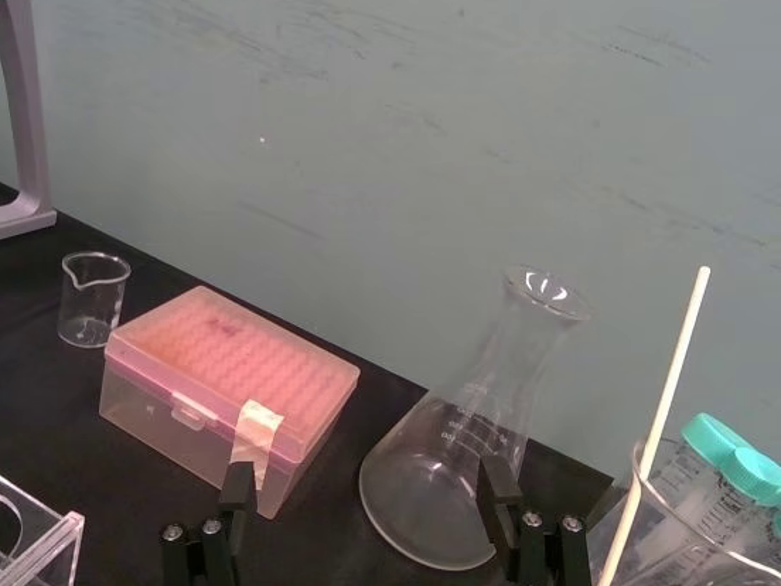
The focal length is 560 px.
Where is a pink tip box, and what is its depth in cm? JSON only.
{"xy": [188, 367], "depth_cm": 28.4}
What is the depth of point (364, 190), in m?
0.67
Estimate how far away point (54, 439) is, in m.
0.28
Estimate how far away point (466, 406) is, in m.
0.28
